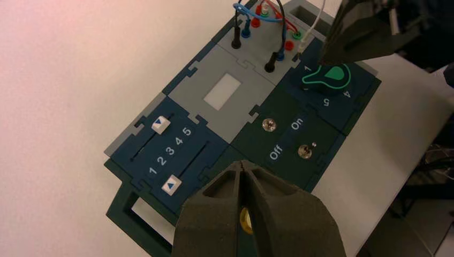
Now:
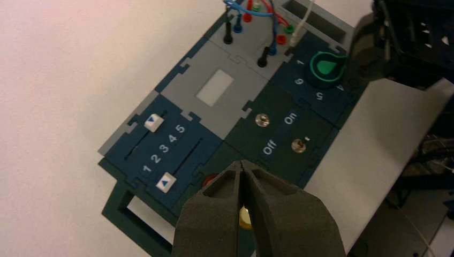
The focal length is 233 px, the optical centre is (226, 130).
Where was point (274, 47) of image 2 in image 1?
[282, 53]
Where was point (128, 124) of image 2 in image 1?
[135, 126]
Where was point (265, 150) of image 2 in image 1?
[271, 155]
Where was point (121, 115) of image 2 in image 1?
[128, 117]
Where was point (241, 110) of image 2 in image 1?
[248, 114]
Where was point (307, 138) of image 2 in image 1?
[314, 144]
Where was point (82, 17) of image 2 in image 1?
[91, 19]
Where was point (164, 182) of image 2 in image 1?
[169, 185]
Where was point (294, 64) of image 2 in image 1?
[302, 70]
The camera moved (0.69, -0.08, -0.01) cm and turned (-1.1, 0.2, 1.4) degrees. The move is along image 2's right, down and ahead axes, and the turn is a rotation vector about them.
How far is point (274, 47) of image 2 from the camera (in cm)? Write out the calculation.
Same point in image 1: (282, 53)
Lens distortion: small
Corrected for the turn = (282, 53) rotated by (1.1, -0.2, -1.4) degrees = (280, 47)
Shift in x = 280 - 274 = 6 px, too small to triangulate
Estimated depth ~ 30.8 cm
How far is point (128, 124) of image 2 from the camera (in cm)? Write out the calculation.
Same point in image 1: (135, 126)
Lens distortion: small
Corrected for the turn = (135, 126) rotated by (1.1, -0.2, -1.4) degrees = (134, 124)
Shift in x = 134 - 128 = 6 px, too small to triangulate
Estimated depth ~ 28.2 cm
